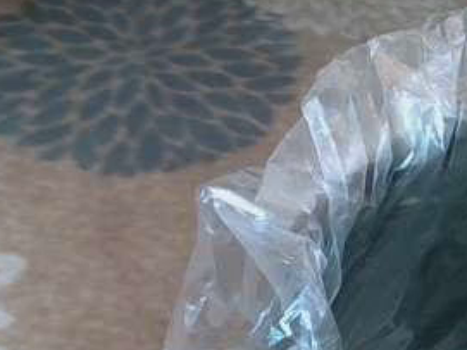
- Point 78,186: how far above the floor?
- 0 mm.
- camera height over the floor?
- 488 mm.
